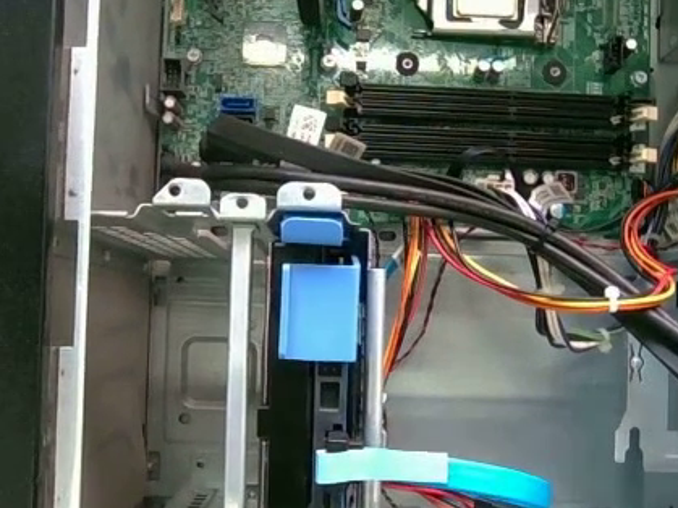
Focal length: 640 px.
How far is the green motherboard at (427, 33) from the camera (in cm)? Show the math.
Actual size ≈ 24.6 cm
Opposite edges: (164, 33), (649, 33)
Size in pixels = 649 - 164 = 485 px
Distance = focal length · actual size / size in pixels = 640 · 24.6 / 485 = 32.5 cm
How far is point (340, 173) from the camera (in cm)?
24.7
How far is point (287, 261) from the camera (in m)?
0.177
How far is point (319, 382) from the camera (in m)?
0.178
